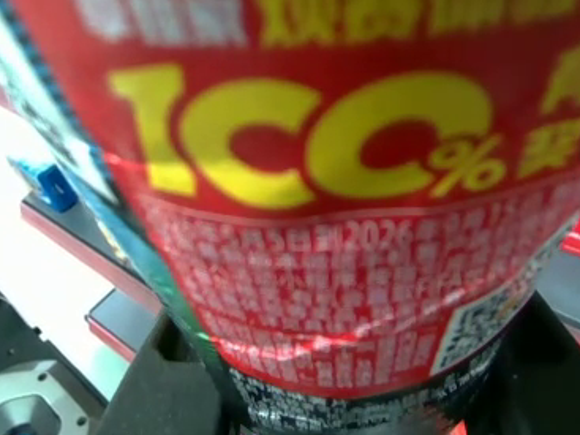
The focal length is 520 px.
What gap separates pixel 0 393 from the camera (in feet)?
1.36

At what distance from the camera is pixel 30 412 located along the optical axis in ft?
1.32

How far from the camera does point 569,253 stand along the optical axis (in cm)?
30.8

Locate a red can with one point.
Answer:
(342, 174)

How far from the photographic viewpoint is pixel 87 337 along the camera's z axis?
162.5cm

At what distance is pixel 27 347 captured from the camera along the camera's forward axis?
1.520ft

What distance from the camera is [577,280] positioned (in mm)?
295

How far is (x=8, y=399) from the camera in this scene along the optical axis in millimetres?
406

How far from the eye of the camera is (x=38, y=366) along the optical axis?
1.449ft
